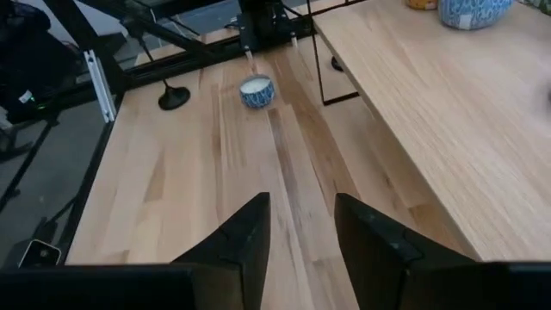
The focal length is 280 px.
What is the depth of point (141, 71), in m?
0.68
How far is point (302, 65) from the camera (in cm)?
56.9
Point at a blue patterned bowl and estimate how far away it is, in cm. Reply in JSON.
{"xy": [466, 14], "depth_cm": 26.4}
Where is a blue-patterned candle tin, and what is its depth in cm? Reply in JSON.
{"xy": [256, 94], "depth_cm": 48.3}
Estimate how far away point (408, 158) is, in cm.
19.8
